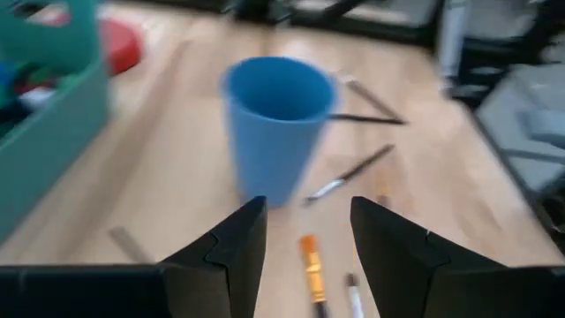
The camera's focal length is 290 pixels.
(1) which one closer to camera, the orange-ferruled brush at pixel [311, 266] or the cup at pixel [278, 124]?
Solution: That would be the cup.
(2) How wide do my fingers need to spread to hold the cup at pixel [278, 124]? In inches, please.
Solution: The cup at pixel [278, 124]: about 3 inches.
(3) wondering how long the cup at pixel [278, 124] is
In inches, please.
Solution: Around 5 inches long.
